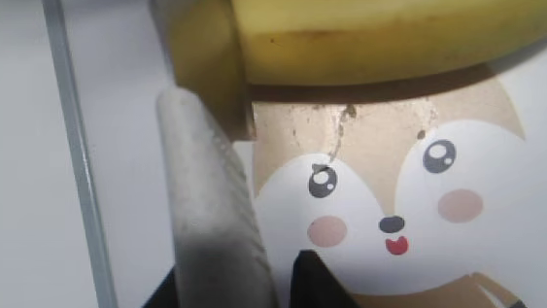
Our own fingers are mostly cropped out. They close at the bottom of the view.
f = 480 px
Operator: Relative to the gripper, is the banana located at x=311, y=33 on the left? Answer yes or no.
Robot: No
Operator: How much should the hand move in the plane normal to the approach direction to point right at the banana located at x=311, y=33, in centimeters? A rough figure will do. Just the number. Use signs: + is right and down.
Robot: (2, -6)
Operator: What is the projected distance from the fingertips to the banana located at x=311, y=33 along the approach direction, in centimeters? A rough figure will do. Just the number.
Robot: 4
